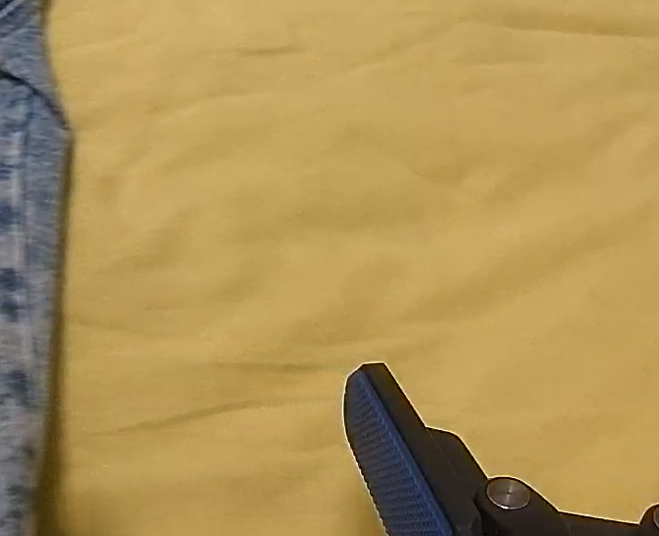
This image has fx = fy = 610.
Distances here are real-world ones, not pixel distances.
d(the spot at (559, 138), the spot at (140, 65))	17.2 centimeters
d(the spot at (499, 491), the spot at (519, 243))	13.4 centimeters
d(the spot at (554, 146), the spot at (428, 359))	10.5 centimeters
